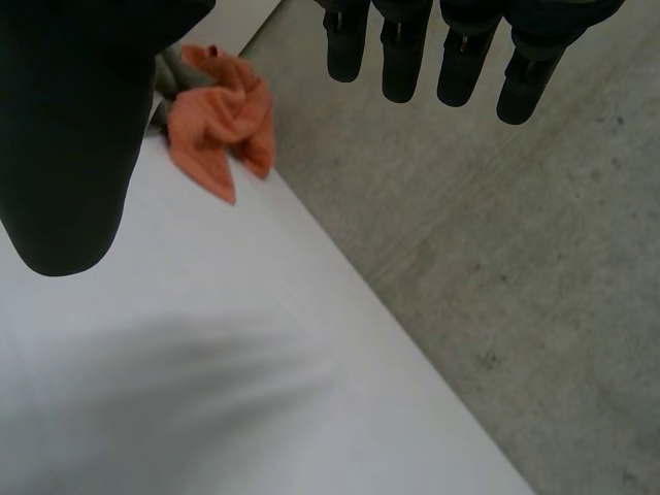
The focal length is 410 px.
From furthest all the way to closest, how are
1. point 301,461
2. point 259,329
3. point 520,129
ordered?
point 520,129
point 259,329
point 301,461

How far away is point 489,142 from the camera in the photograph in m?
0.626

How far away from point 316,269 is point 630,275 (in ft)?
1.344

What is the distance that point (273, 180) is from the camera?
2.414 ft

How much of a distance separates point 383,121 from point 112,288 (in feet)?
1.897

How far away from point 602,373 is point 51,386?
0.603 m

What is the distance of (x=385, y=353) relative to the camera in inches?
19.76

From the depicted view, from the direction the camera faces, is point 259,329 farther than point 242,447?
Yes

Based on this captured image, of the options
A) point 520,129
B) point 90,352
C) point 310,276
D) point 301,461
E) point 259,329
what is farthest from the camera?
point 520,129

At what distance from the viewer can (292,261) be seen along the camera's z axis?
49.6cm

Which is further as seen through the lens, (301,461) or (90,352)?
(301,461)

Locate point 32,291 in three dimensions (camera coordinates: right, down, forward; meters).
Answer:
(-0.147, 0.024, 0.201)

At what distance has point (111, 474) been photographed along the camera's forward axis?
16.5cm

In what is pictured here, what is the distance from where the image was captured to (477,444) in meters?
0.512

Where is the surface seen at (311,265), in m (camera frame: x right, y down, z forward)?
(-0.019, 0.029, 0.545)

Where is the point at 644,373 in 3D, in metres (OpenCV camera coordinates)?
(0.399, 0.163, 0.505)

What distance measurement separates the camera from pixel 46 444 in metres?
0.157

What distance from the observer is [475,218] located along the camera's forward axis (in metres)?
0.622

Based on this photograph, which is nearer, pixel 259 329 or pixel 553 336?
pixel 259 329

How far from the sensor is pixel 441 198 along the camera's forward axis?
2.132 feet

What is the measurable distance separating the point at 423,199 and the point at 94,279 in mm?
528

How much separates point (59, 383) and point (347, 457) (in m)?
0.194

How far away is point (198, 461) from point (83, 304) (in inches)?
4.04
